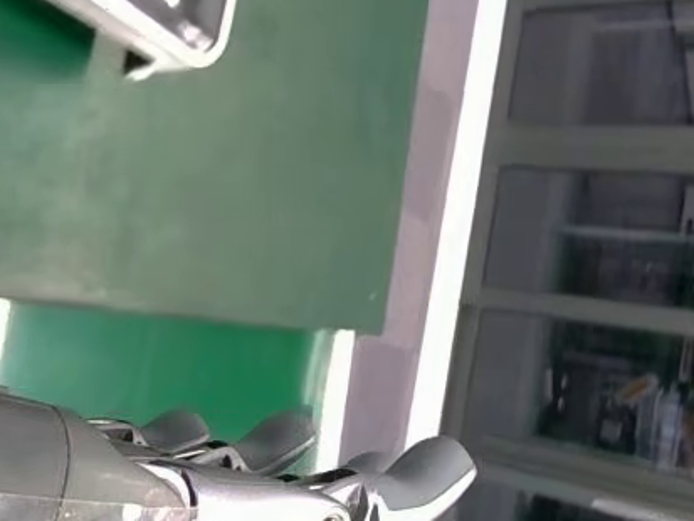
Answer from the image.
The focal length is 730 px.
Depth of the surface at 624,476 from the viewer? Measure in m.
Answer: about 2.393 m
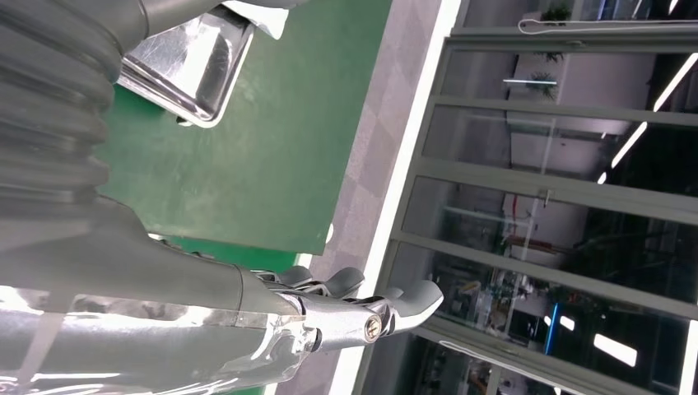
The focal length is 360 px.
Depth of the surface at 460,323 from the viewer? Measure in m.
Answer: about 2.415 m
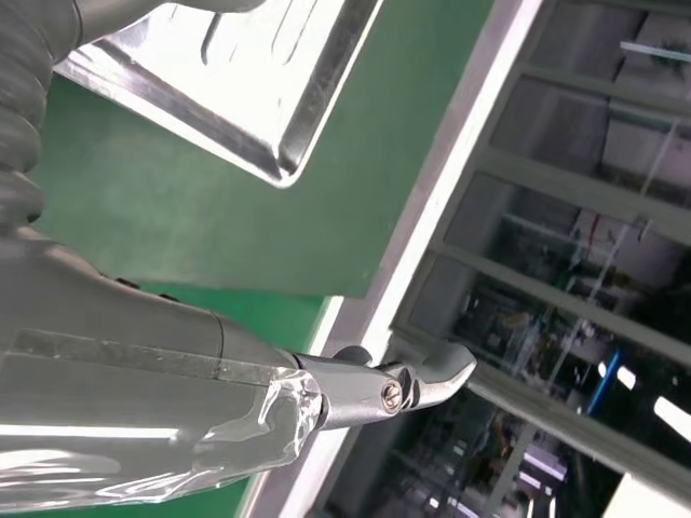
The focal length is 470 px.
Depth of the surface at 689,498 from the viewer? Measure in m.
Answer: about 2.028 m
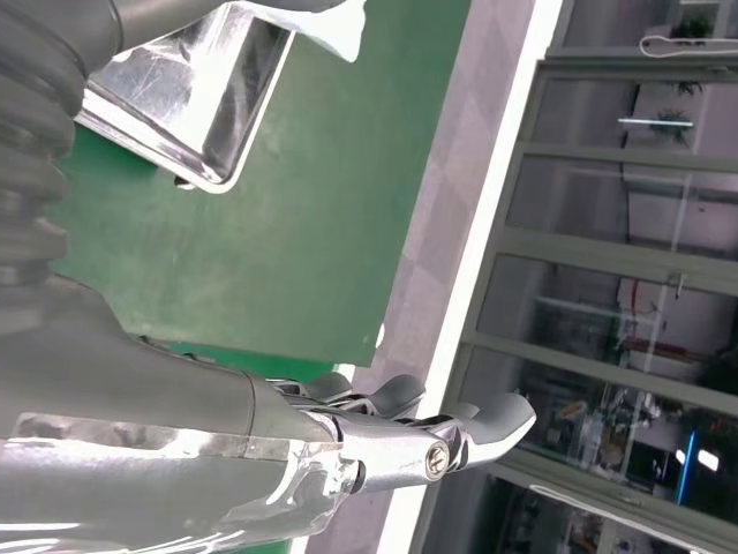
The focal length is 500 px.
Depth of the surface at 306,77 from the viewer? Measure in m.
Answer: about 0.493 m
